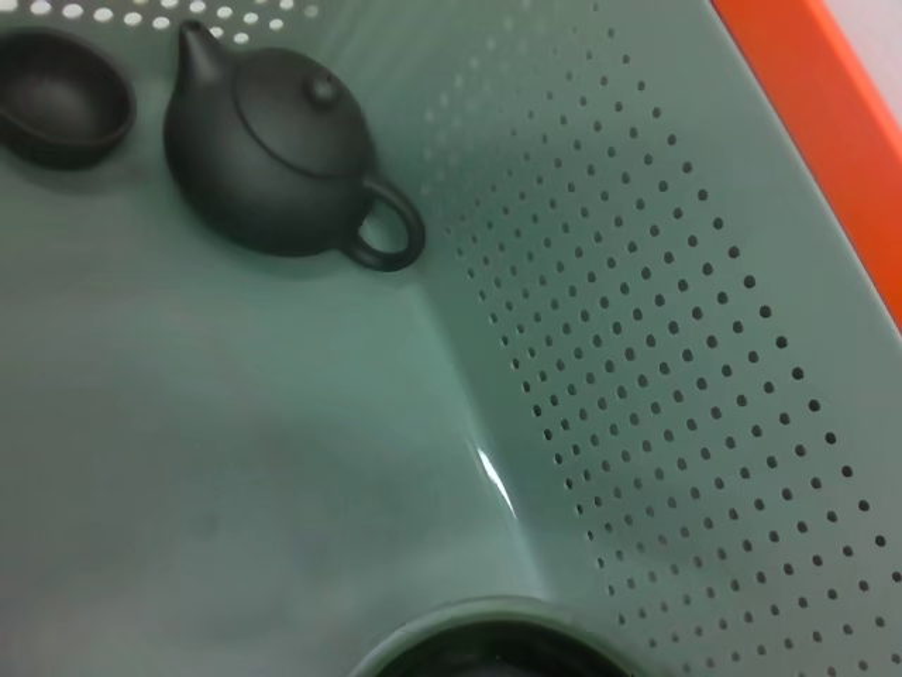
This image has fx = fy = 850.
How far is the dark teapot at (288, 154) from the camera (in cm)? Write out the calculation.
Actual span ≈ 9.0 cm
Edges: (166, 117), (398, 189)
Span in the image = √((398 − 166)² + (189 − 117)²) = 243 px
Depth = focal length × actual span / span in the image = 850 × 9.0 / 243 = 31.5 cm
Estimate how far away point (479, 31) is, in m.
0.313
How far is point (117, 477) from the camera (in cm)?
26.9
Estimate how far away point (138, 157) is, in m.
0.316
